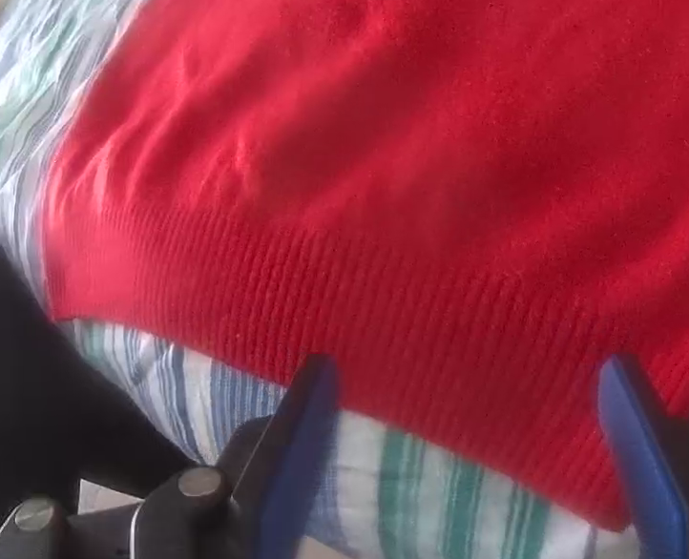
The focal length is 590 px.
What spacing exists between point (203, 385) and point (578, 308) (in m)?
0.13

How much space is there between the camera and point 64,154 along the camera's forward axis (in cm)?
29.7

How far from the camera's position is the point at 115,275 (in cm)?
23.3

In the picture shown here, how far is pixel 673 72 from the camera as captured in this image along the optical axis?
0.13m

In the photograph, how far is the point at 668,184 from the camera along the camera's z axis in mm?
126

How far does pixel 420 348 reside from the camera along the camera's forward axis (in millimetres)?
154

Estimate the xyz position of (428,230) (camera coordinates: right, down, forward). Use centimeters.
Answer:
(2.3, -1.3, 15.9)

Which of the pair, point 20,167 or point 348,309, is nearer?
point 348,309

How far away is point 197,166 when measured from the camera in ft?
0.72

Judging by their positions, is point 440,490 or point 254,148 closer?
point 440,490

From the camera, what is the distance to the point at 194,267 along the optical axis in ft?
0.67

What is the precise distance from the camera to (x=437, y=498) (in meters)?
0.15

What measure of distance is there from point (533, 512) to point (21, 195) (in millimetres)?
332

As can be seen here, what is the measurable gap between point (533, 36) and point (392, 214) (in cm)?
6.9

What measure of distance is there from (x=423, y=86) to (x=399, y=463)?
11.4 centimetres

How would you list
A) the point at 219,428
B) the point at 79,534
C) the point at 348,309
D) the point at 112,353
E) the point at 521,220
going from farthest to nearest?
1. the point at 112,353
2. the point at 219,428
3. the point at 348,309
4. the point at 521,220
5. the point at 79,534

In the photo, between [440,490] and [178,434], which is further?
[178,434]

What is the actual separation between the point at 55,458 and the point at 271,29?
0.948 feet

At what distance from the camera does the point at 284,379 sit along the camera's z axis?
0.17m

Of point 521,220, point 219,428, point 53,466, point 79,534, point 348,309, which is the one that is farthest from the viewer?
point 53,466

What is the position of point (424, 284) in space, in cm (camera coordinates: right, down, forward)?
(2.1, 0.1, 15.7)

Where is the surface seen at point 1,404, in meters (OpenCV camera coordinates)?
(-0.207, 0.078, 0.301)

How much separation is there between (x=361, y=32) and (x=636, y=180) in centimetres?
11.3
